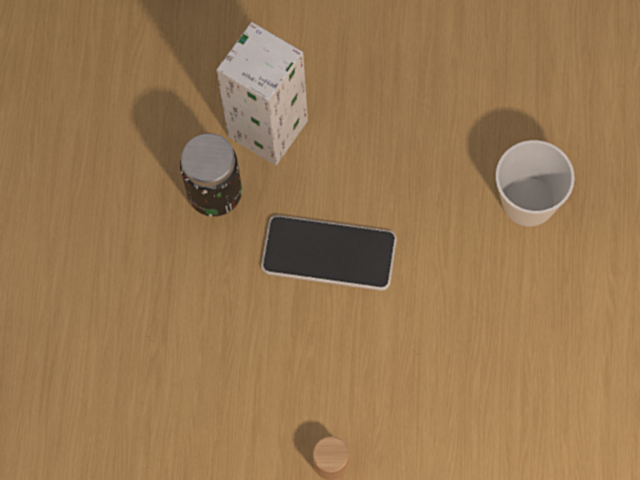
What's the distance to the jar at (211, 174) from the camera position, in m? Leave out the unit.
2.08
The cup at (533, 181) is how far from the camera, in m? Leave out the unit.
2.18
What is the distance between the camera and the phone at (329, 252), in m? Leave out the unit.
2.15
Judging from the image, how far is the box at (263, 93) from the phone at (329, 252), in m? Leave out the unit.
0.24
